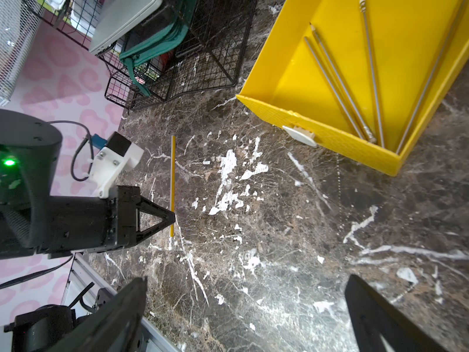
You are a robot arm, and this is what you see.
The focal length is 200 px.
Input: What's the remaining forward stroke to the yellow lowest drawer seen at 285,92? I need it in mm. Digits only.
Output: 243
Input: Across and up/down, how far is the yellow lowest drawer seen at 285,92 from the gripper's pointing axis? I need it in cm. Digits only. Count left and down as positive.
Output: (-6.1, -6.2)
